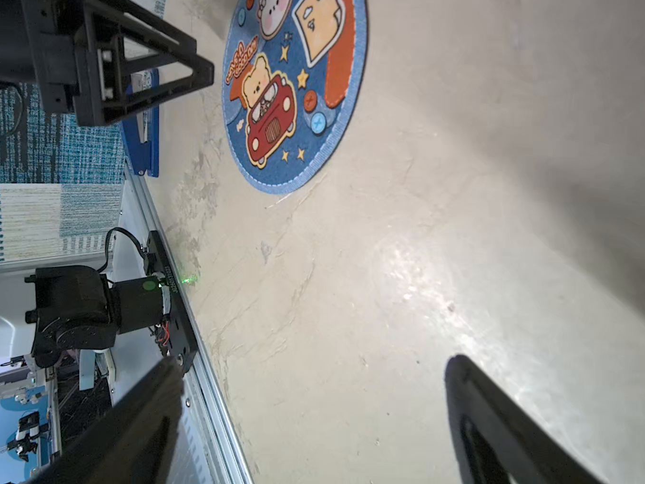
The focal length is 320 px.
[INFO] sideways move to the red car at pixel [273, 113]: Left 3.5 cm
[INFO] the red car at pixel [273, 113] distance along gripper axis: 20.0 cm
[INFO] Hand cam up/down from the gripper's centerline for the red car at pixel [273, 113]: Up
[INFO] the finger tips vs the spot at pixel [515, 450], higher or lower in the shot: Higher
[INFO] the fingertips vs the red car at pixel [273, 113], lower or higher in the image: Lower
